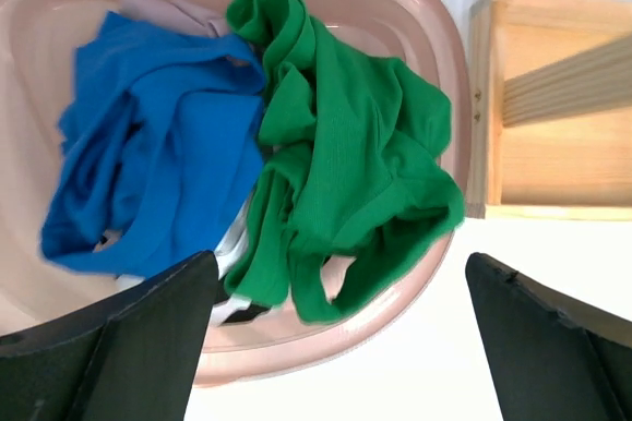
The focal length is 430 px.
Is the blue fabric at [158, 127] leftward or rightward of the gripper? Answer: left
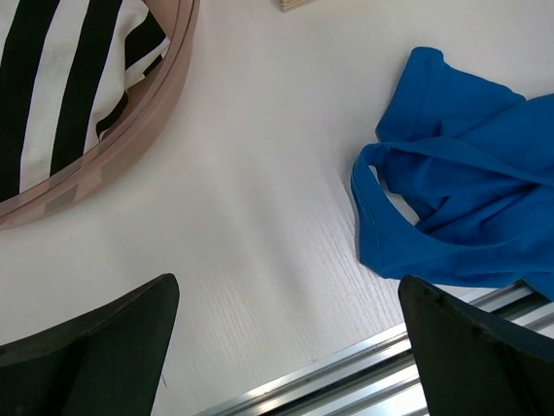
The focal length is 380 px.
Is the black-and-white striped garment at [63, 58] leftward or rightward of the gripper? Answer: left
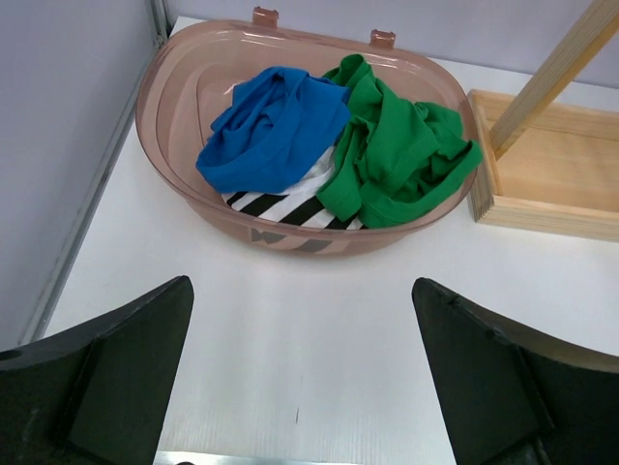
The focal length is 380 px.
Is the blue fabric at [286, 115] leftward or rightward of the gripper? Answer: left
